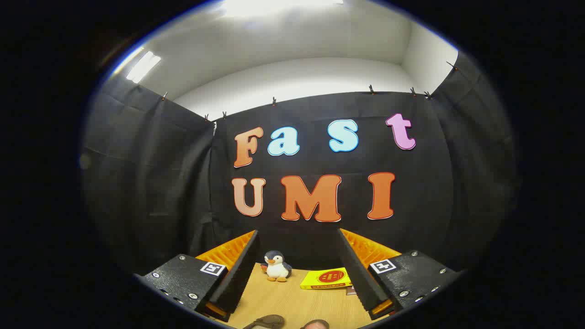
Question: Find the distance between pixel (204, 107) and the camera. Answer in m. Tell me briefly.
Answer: The z-distance from the camera to pixel (204, 107) is 1.785 metres.

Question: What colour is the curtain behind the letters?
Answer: Black

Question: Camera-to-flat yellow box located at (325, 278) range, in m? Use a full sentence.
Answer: The z-distance from the camera to the flat yellow box located at (325, 278) is 0.526 metres.

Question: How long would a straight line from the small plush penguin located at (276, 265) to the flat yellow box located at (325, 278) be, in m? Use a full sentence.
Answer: The 3D distance between the small plush penguin located at (276, 265) and the flat yellow box located at (325, 278) comes to 0.257 metres.

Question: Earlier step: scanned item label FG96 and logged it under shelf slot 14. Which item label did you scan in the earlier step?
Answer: FG96

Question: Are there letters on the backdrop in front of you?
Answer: Yes, there are colourful letters on the backdrop.

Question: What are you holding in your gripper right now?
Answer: Nothing, it's empty

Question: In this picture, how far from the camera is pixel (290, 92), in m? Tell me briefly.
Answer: Measured from the camera, pixel (290, 92) is 1.405 metres away.

